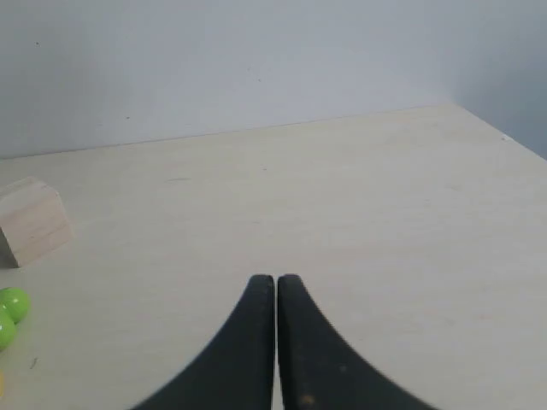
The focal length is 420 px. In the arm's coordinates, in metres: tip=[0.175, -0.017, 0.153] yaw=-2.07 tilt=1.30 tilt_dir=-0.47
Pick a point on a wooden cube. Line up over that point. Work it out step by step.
Wooden cube: at (32, 221)
Spot straight below the gripper: below the image
Gap right in the image ≈ -0.251 m
Gap up in the image ≈ 0.248 m
Image right, in the arm's axes = (cos(yaw), sin(yaw)) = (cos(-2.07), sin(-2.07)) = (-0.479, -0.878)
Image up, in the arm's axes = (-sin(yaw), cos(yaw)) = (0.878, -0.479)
Move = gap right · image right + gap up · image up = -0.251 · (-0.479, -0.878) + 0.248 · (0.878, -0.479) = (0.338, 0.102) m
Target = tip + move = (0.175, -0.017) + (0.338, 0.102) = (0.513, 0.085) m
Distance to move = √(0.338² + 0.102²) = 0.353 m
Lined up before moving (within 0.02 m)? 0.353 ≥ 0.02, so no
